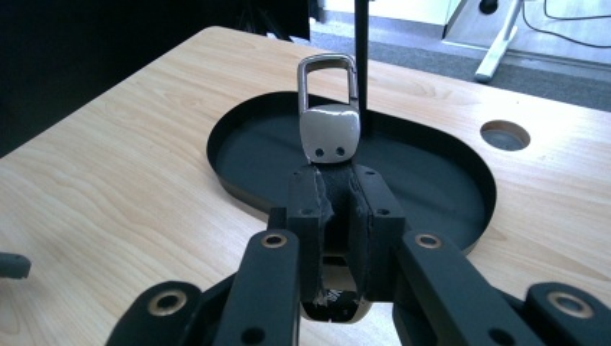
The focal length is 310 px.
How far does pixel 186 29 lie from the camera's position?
125.0cm

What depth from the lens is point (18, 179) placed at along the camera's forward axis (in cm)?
38.6

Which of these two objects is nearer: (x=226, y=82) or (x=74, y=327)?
(x=74, y=327)

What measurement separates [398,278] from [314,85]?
40.1cm

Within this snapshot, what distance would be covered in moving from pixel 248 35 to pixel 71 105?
872 mm

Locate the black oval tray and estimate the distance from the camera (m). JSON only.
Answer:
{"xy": [433, 180], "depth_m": 0.315}

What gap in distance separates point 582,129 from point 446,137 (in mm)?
165

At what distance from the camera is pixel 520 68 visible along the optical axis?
1.415 m

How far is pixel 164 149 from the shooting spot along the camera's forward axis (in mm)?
393

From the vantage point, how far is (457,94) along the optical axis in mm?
402

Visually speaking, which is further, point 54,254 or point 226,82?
point 226,82

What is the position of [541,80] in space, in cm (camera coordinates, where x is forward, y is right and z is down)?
(135.4, 102.9, -40.4)

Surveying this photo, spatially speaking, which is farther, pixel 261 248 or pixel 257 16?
pixel 257 16

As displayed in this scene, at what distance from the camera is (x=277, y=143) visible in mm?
375

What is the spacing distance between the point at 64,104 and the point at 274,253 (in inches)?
51.52

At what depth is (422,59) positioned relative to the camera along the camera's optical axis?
1.548 m

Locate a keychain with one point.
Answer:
[329,108]

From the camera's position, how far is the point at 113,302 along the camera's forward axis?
27.2 centimetres

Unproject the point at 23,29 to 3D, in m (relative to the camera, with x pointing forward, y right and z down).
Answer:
(0.898, -0.809, -0.412)
